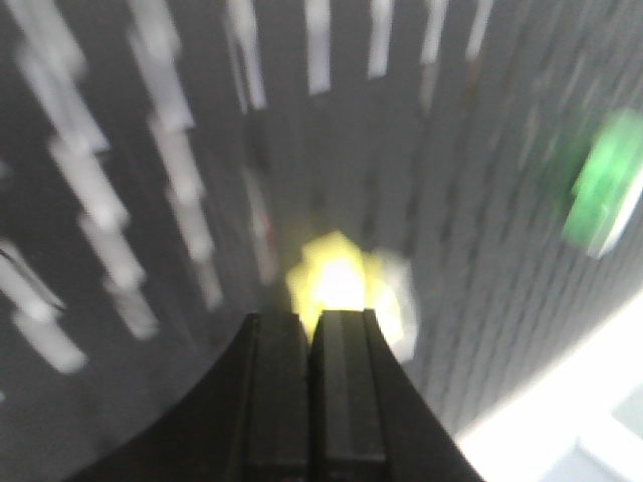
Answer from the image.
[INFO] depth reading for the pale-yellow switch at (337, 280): 153 mm
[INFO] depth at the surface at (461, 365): 236 mm
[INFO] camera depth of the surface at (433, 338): 205 mm
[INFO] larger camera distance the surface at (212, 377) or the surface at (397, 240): The surface at (397, 240)
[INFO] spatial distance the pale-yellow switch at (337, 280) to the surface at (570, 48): 108 mm
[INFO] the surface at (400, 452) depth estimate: 69 mm
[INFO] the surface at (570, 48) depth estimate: 164 mm
